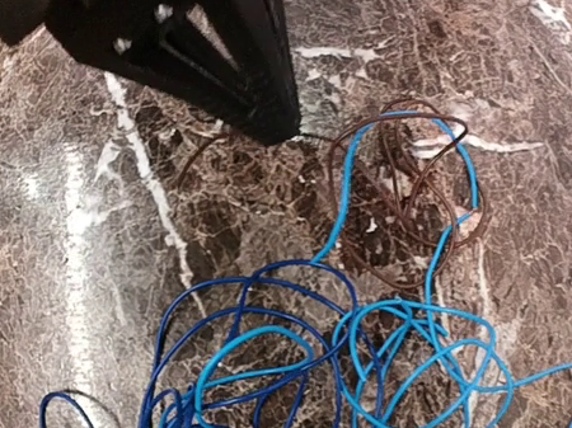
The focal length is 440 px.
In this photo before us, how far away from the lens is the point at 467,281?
6.86 inches

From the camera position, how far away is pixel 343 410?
16.1cm

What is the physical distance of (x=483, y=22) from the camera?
20.9cm

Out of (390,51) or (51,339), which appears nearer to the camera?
(51,339)

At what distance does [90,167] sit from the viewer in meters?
0.19

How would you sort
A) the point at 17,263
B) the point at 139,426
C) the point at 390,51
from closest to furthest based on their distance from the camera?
the point at 139,426 < the point at 17,263 < the point at 390,51

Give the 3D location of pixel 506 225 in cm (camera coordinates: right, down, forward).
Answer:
(10.0, 0.4, 18.0)

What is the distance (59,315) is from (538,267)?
216 mm

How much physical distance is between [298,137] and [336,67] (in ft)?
0.14

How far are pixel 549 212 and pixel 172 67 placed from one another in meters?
0.17

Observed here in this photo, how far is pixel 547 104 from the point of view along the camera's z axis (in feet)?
0.65

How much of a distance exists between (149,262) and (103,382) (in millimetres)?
56

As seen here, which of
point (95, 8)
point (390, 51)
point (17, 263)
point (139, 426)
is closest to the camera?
point (95, 8)

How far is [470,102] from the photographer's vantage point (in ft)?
0.64

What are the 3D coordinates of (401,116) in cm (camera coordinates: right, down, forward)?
(5.3, -4.5, 19.3)

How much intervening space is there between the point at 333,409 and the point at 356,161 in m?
0.10

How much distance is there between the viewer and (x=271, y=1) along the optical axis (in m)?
0.12

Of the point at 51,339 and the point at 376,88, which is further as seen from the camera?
the point at 376,88

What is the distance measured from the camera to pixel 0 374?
0.16 metres

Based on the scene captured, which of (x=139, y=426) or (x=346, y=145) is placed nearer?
(x=139, y=426)

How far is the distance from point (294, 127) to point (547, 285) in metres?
0.13

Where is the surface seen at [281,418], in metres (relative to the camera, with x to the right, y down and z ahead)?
(0.000, 0.081, 0.160)

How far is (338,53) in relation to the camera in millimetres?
202
